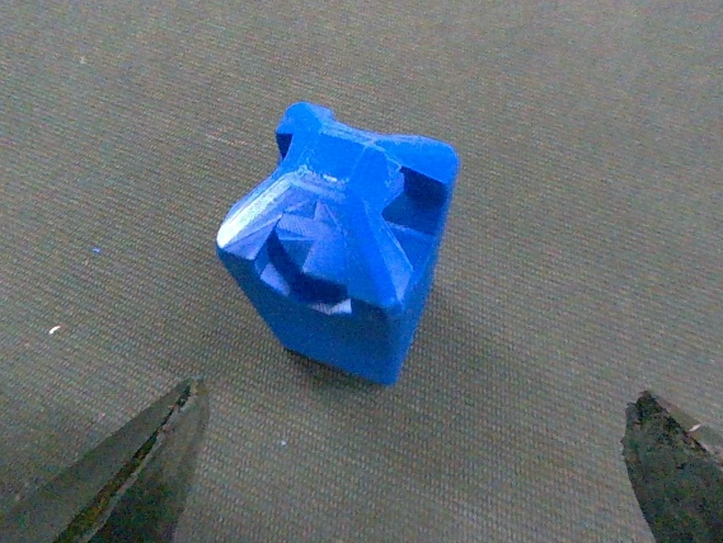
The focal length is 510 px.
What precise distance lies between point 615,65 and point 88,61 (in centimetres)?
25.1

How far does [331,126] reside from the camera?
0.112 meters

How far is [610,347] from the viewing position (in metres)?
0.179

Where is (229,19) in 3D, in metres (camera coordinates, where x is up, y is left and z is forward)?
(0.126, 0.066, 0.257)

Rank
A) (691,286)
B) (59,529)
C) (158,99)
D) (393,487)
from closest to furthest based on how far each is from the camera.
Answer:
(59,529) → (393,487) → (691,286) → (158,99)

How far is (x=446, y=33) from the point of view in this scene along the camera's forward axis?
24.8 centimetres

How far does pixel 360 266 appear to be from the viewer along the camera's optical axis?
0.108 meters

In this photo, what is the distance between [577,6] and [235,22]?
17.0cm

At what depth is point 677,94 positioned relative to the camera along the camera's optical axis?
228 mm

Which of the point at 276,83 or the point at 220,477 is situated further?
the point at 276,83

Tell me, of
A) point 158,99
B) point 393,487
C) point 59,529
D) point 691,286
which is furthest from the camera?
point 158,99

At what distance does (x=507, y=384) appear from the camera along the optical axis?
17.5cm

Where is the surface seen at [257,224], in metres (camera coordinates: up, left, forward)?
(0.010, 0.022, 0.108)

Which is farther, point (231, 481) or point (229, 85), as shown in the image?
point (229, 85)

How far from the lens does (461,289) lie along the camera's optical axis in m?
0.191

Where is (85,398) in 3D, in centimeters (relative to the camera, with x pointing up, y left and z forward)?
(-4.5, 9.8, 18.0)

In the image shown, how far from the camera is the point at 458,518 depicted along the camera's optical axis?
0.158 metres

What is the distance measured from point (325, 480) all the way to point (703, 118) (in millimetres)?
219

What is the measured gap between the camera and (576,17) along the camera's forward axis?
0.251m

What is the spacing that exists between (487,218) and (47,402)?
177mm

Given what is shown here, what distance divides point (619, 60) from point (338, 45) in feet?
0.435

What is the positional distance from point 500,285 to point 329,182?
10.9 centimetres
